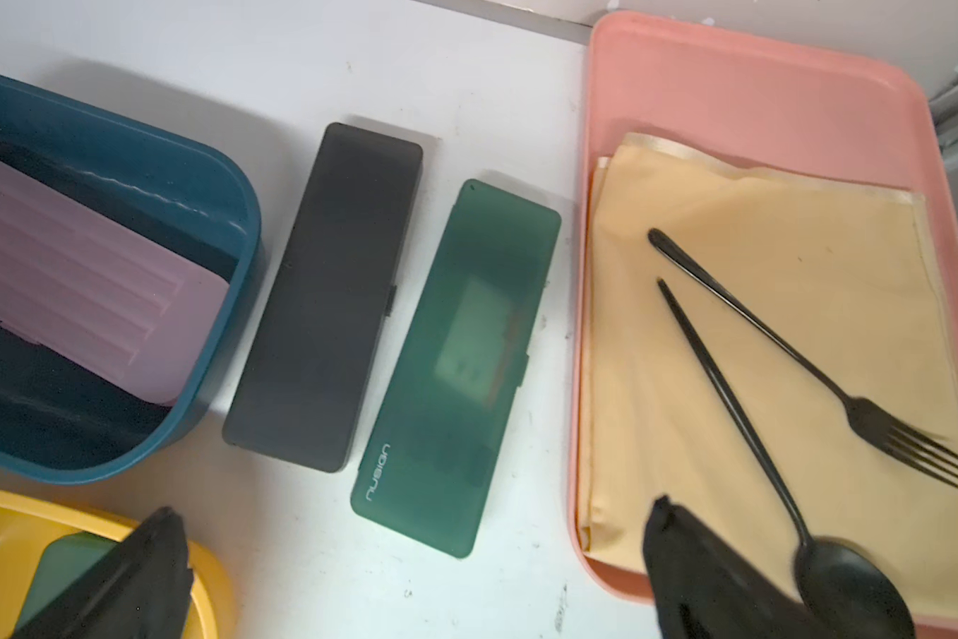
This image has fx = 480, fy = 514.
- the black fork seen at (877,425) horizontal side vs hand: right
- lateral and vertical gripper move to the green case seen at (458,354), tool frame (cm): right by 2.3, down by 8.3
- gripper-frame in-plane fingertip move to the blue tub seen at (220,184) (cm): left by 11.6, up by 0.0
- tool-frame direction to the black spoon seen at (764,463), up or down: down
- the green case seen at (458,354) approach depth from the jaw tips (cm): 16.4
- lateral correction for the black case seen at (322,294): left
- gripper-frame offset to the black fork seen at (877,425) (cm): right by 28.5, down by 13.0, forward by 16.0
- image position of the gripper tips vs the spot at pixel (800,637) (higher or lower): higher
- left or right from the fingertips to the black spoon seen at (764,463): right
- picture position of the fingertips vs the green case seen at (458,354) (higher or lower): lower
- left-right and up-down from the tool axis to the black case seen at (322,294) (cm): left by 5.6, down by 5.4
